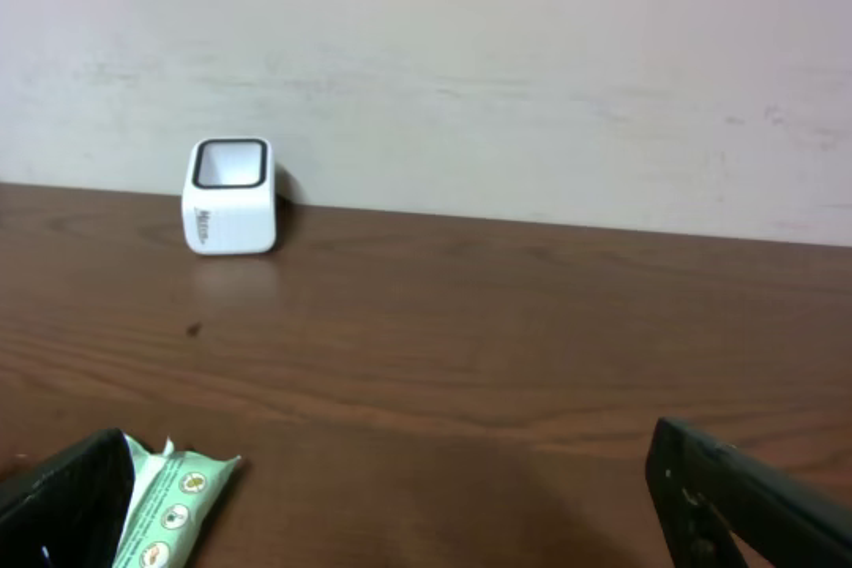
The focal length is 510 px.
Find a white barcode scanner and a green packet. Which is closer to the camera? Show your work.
White barcode scanner: pixel (229, 194), depth ≈ 48.7 cm
Green packet: pixel (180, 478), depth ≈ 25.5 cm
Comparison: 25.5 < 48.7
Closer to the camera: green packet
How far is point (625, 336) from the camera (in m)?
0.41
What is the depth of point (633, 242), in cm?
56.7
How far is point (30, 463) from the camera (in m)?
0.29
